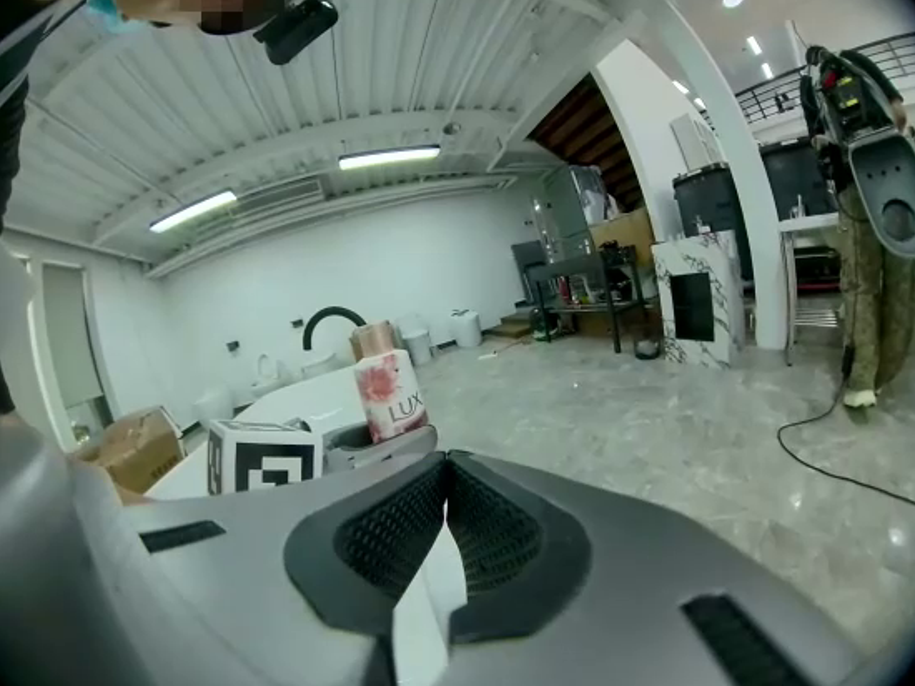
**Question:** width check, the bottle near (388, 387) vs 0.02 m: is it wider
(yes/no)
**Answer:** Yes.

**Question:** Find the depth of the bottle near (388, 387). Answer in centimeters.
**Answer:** The distance from the camera to the bottle near (388, 387) is 22.3 cm.

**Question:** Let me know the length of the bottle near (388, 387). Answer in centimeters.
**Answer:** Measured end to end, the bottle near (388, 387) is approximately 10.8 cm.

